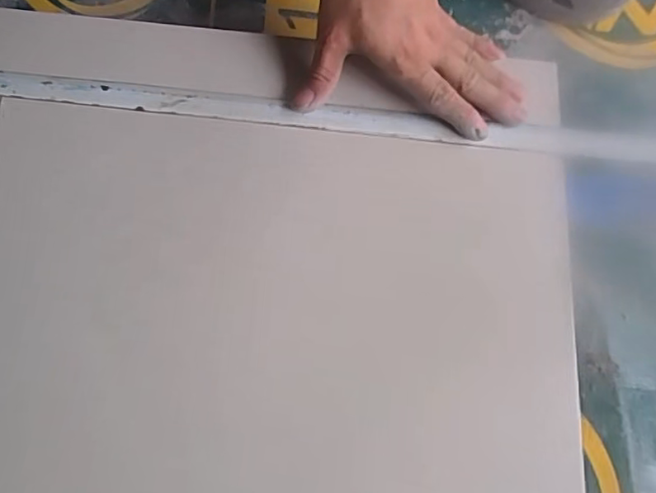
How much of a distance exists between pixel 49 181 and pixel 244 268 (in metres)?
0.167

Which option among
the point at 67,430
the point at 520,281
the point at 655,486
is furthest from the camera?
the point at 655,486

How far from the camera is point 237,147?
43.1 centimetres

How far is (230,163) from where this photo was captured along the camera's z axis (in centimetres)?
43.2

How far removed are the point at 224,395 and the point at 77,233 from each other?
0.166 m

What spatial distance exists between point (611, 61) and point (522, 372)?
0.999 ft

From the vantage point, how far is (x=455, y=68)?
411 millimetres

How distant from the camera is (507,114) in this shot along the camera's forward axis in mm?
430

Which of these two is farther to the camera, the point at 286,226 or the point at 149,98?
the point at 286,226

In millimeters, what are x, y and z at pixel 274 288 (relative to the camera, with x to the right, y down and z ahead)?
(-45, 32, 435)

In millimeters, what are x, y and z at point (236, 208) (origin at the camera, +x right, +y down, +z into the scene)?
(-76, -31, 436)

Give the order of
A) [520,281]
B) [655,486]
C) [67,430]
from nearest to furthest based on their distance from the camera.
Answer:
1. [67,430]
2. [520,281]
3. [655,486]

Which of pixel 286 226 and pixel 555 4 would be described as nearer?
pixel 286 226

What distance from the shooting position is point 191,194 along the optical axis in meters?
0.429

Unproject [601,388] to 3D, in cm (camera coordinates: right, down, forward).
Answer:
(19.5, 10.1, 47.7)

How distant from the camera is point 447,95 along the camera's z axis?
407 millimetres

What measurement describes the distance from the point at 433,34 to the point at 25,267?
34.1cm

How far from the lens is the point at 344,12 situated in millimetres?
373

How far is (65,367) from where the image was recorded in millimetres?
384

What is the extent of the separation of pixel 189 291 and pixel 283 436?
0.125m

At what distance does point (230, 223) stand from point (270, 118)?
0.091 metres

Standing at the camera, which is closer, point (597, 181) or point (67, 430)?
point (67, 430)

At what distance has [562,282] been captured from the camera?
0.427 metres
